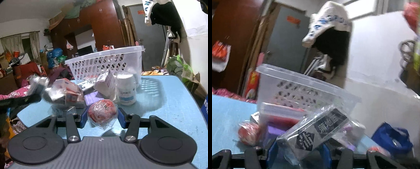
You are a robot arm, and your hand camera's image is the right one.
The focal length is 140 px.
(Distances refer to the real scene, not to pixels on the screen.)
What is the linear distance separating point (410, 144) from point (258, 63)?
105.00 inches

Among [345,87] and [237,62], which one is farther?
[237,62]

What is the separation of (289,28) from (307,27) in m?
0.367

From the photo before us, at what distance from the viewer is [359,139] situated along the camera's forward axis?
0.319 metres

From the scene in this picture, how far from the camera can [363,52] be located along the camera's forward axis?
126.0 cm

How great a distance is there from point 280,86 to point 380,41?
1076mm

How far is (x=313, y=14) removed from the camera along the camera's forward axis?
6.067 ft

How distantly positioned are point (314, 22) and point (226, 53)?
1530mm

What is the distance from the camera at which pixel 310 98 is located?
1.072 feet

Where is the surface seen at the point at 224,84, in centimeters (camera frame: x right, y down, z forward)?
(-152.5, -5.9, 204.9)

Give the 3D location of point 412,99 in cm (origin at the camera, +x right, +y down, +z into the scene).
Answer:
(59.1, 6.2, 71.9)

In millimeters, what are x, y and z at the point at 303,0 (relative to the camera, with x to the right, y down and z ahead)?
(-211, -1937, 2832)

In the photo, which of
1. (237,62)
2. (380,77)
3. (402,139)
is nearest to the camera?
(402,139)

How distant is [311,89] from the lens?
319 mm

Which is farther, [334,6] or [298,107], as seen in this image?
[334,6]

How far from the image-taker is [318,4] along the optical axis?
2.966 metres

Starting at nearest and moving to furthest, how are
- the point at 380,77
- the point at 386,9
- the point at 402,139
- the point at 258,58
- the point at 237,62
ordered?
1. the point at 402,139
2. the point at 380,77
3. the point at 386,9
4. the point at 237,62
5. the point at 258,58

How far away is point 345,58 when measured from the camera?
4.900 ft

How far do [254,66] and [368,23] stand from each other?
2103 millimetres

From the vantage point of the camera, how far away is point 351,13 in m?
1.594

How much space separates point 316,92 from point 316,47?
1.123m

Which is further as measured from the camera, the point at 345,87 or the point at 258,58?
the point at 258,58

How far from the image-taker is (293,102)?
317mm
